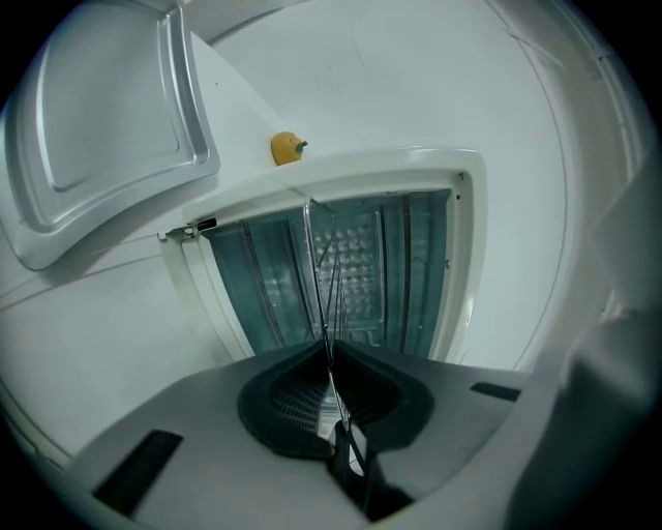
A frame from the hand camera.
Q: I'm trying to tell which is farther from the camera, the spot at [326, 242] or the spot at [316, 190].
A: spot at [326, 242]
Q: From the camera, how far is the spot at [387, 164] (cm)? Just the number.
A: 7.9
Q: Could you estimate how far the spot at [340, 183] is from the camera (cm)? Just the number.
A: 9.1
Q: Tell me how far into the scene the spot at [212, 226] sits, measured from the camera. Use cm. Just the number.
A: 11.6
